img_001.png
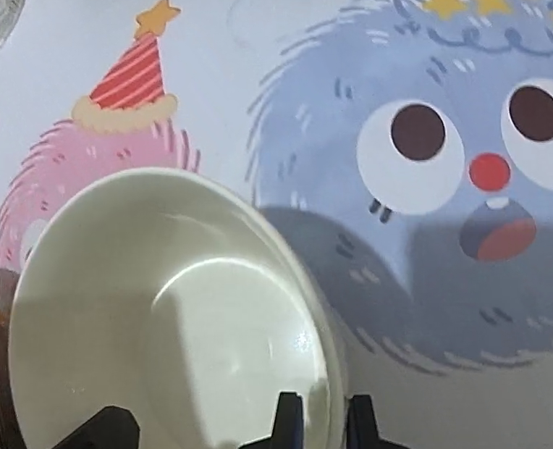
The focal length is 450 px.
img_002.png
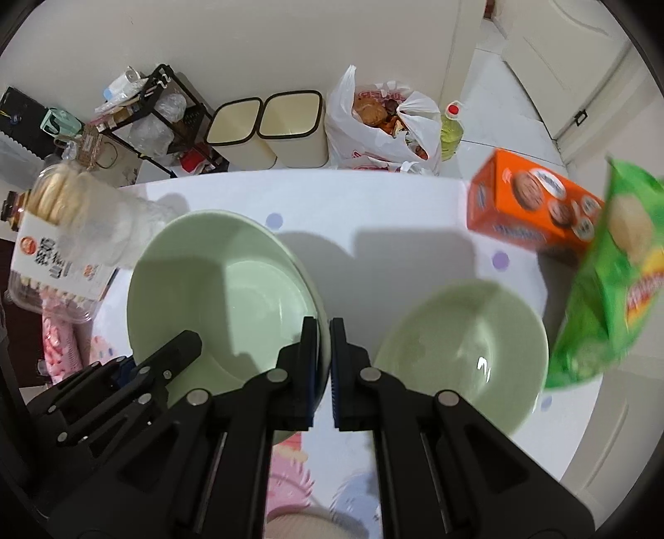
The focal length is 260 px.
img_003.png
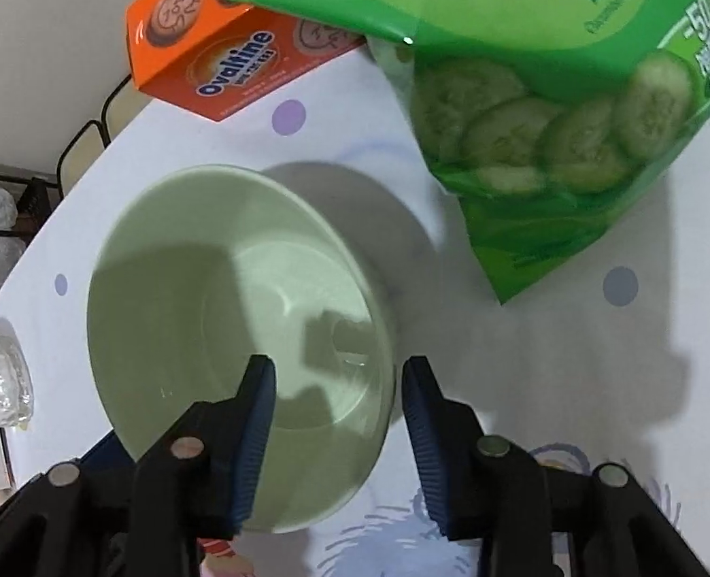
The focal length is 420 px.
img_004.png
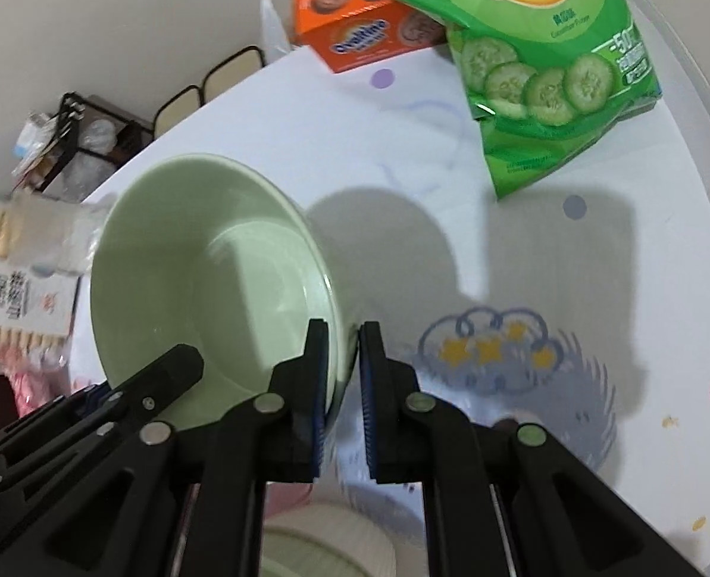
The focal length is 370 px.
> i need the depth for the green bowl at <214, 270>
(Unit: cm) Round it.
16
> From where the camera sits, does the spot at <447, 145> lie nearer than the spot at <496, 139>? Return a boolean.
False
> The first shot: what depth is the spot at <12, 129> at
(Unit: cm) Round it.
26
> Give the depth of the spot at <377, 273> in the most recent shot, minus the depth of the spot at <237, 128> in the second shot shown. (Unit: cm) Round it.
-57
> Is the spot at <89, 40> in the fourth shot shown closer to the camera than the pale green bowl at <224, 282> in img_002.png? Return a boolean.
False
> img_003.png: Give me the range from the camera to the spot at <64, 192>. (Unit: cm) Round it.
85
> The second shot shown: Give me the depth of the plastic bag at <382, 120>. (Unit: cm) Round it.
74
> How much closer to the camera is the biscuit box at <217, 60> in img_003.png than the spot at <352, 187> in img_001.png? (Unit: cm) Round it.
3
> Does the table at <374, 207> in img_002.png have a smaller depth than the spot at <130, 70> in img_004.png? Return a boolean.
True
